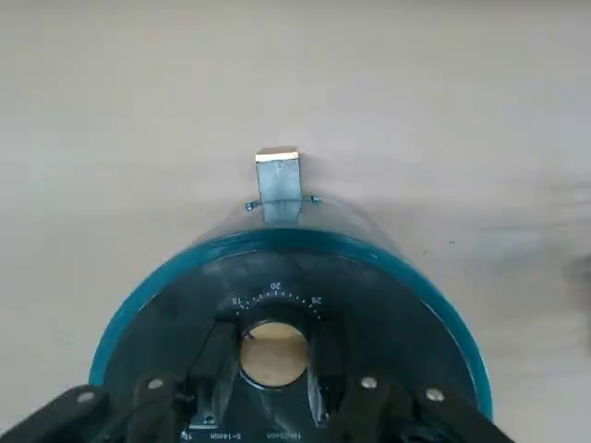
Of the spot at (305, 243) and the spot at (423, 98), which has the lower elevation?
The spot at (423, 98)
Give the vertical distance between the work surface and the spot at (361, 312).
26.0 cm
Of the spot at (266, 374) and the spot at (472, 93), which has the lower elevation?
The spot at (472, 93)
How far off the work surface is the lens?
42.5 cm
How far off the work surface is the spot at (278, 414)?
26.2 cm
